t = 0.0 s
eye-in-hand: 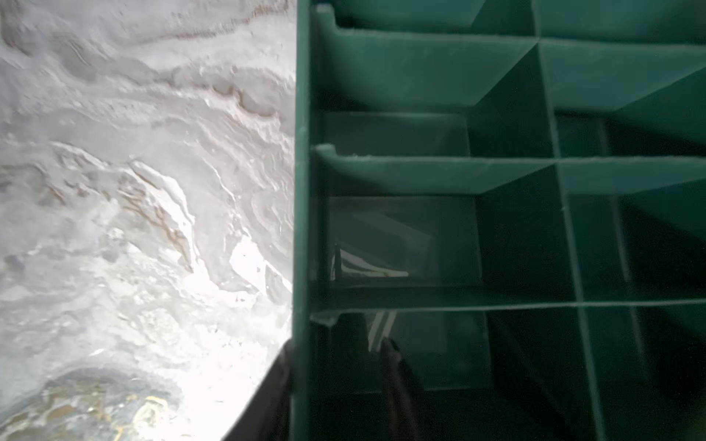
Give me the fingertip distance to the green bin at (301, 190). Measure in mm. 61
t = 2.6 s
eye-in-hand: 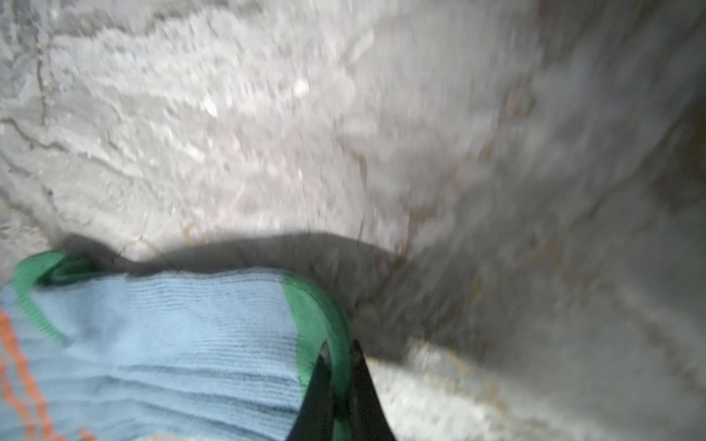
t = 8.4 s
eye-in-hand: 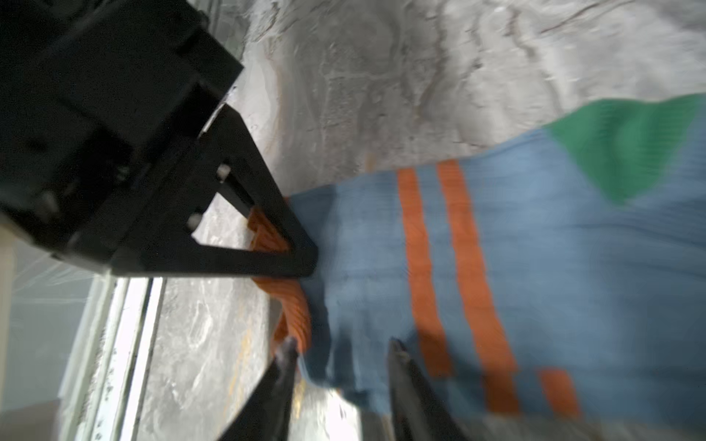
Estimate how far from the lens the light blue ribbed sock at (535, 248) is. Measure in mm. 97
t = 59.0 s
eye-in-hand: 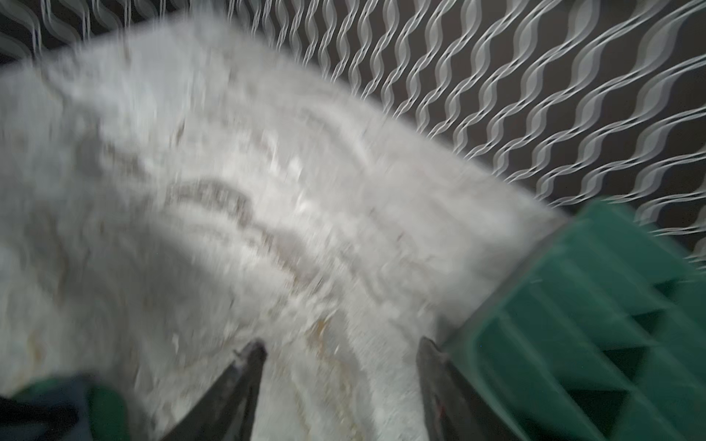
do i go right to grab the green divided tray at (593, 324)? Yep
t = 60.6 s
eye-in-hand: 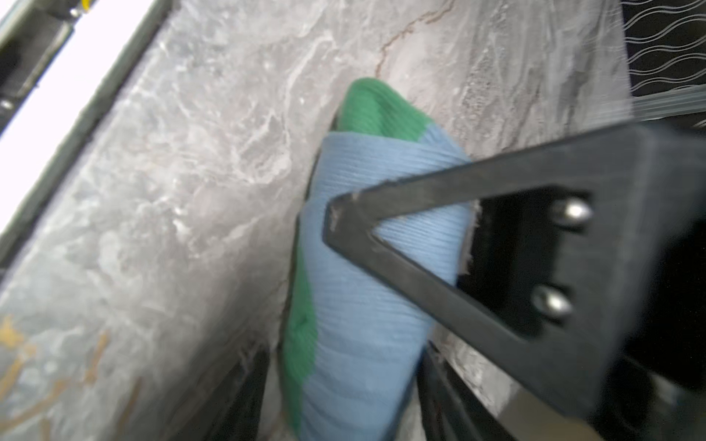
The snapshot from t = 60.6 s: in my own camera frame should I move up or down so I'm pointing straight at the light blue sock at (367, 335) up
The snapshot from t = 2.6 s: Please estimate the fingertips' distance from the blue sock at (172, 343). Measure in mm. 86
